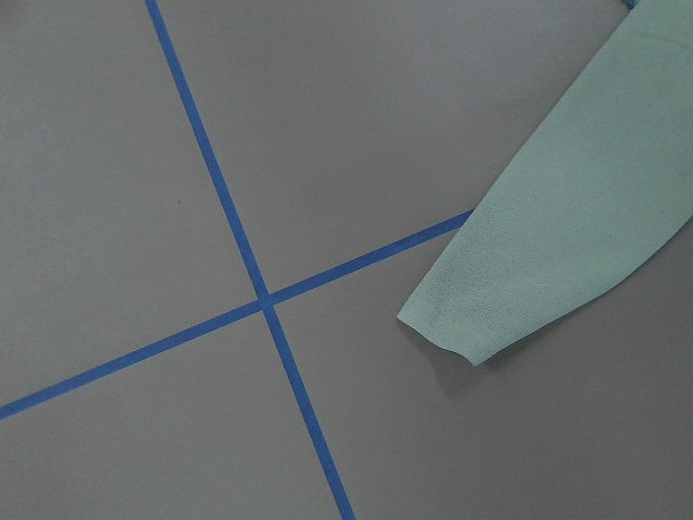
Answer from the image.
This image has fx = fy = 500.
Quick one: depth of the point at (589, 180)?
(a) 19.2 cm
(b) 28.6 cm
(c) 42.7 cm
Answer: c
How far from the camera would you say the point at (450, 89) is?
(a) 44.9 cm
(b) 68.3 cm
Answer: a
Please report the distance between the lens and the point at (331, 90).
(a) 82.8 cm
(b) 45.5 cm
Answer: b
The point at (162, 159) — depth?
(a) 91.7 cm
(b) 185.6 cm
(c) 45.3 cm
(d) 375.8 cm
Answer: c
